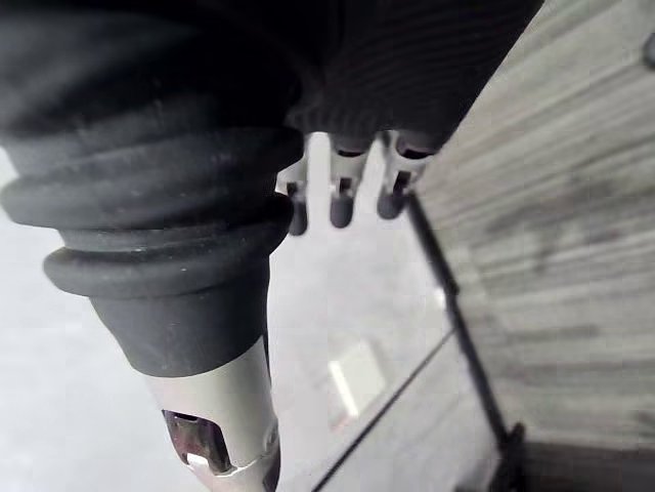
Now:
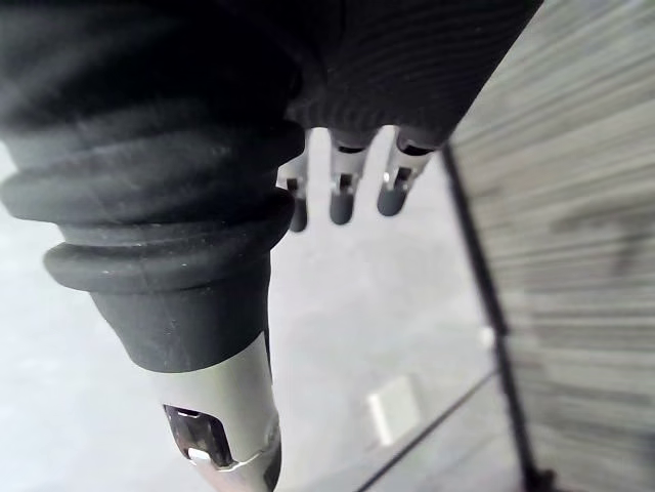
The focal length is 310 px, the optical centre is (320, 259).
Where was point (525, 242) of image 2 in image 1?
[461, 198]
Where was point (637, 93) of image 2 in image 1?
[540, 35]
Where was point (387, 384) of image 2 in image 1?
[346, 351]
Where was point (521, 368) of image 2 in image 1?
[475, 325]
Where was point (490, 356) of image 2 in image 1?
[446, 315]
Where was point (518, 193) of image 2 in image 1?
[448, 151]
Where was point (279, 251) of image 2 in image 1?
hidden
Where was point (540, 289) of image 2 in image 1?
[481, 242]
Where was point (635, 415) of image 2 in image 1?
[586, 348]
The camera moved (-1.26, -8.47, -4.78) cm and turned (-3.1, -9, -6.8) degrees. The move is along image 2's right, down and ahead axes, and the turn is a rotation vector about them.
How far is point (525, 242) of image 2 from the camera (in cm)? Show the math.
In image 1: (461, 198)
Lens distortion: small
Without the rotation = (461, 198) rotated by (3.1, 9, 6.8) degrees = (535, 196)
Shift in y = 196 − 242 = -46 px
Pixels from centre = 196 − 259 = -63 px
Depth = (focal length × move down − pixels from centre × move ahead) ÷ shift = (310 × (-8.47) − (-63) × (-4.78)) ÷ (-46) = (-2625.7 − 301.14) ÷ (-46) = -2926.84 ÷ (-46) = 63.6 cm
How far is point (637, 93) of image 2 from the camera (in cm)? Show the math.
In image 1: (540, 35)
Lens distortion: too large to triangulate
Depth by eye ≈ 45.6 cm
